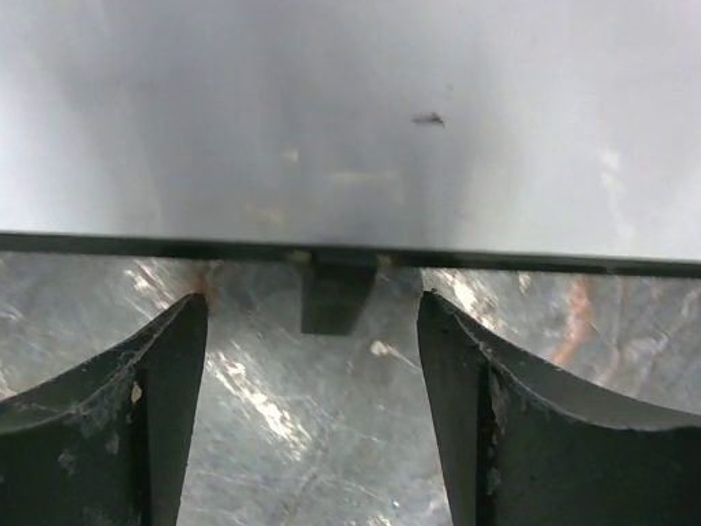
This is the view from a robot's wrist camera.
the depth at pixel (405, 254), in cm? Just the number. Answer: 15.1
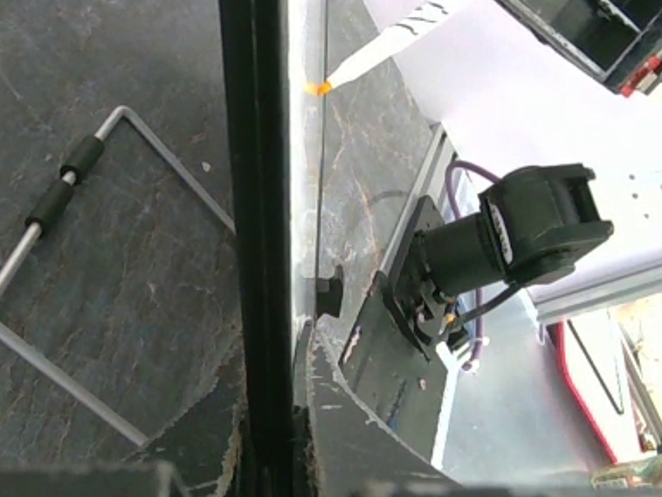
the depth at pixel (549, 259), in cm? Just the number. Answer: 52.8
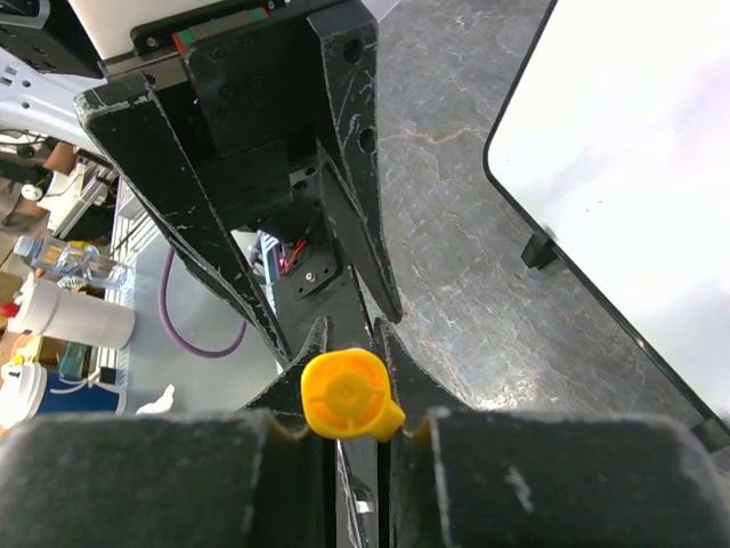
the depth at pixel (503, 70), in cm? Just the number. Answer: 43.4
